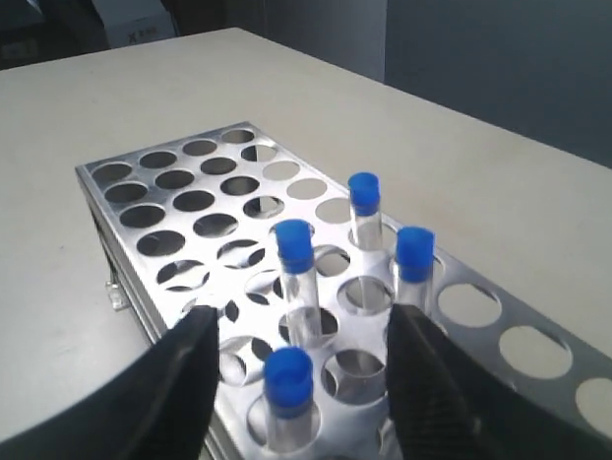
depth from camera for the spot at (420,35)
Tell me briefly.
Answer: Maybe 37.5 inches.
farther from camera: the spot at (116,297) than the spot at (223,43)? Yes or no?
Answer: No
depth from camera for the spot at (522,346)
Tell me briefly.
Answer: Depth: 10.6 inches.
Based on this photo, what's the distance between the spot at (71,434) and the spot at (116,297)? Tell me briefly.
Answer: Around 10.1 inches, point to point.
